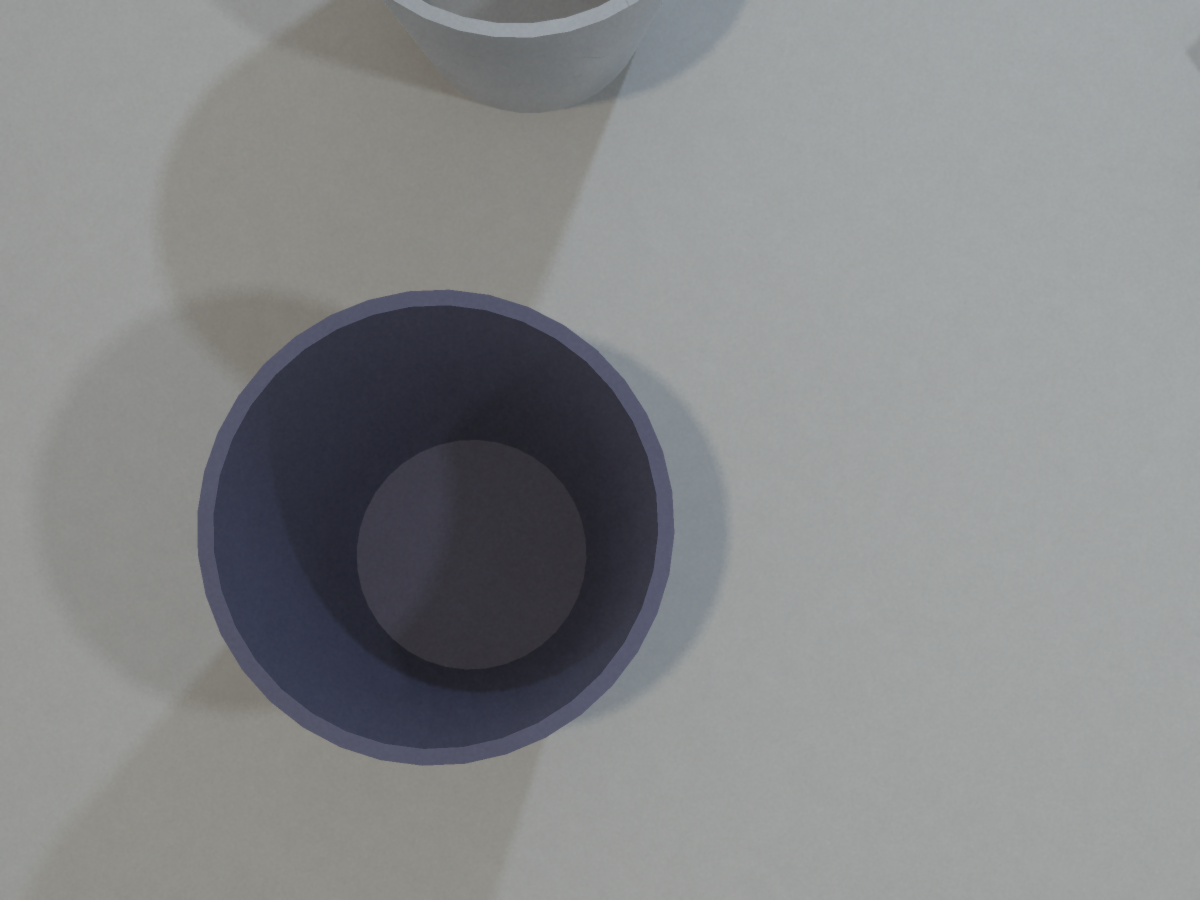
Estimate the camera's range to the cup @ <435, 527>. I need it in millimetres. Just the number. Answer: 381
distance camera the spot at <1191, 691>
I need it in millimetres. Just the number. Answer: 382
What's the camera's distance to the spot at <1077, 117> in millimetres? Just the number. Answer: 400
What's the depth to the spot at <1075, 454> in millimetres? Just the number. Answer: 389
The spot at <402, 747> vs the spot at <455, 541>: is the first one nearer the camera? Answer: Yes
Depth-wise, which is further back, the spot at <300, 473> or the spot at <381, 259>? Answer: spot at <381, 259>
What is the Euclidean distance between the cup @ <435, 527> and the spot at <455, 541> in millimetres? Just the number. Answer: 6
